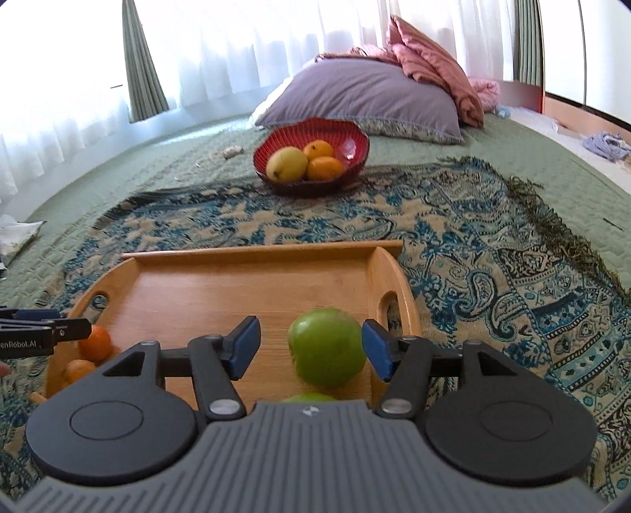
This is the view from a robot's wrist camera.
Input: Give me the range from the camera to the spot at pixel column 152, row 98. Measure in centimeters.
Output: ~135.3 cm
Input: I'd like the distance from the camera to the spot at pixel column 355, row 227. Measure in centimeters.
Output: ~39.3 cm
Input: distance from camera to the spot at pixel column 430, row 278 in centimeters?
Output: ~29.3 cm
